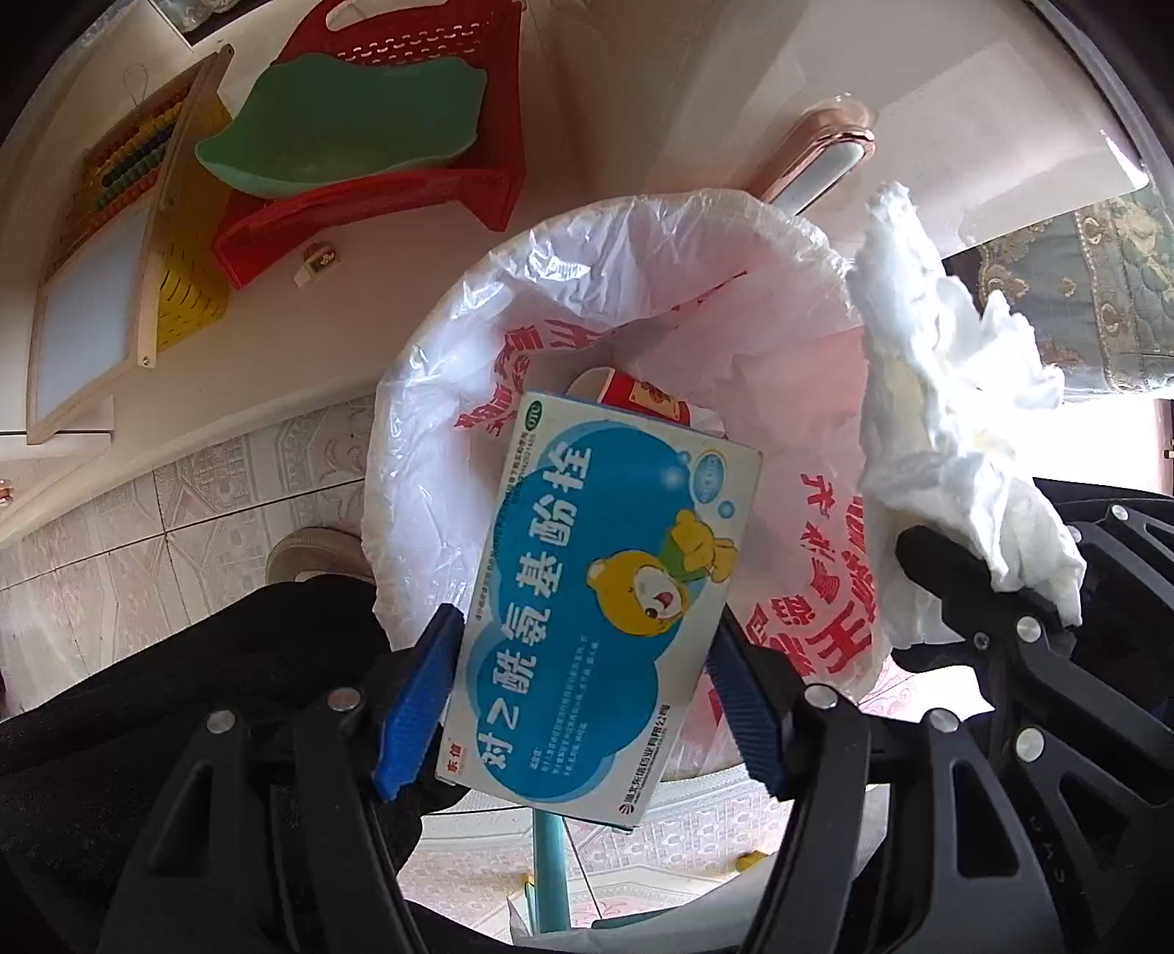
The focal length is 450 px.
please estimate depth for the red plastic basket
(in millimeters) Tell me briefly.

Roughly 180mm.

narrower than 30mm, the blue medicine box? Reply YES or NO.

NO.

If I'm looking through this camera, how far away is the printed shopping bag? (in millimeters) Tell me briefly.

Maybe 165mm.

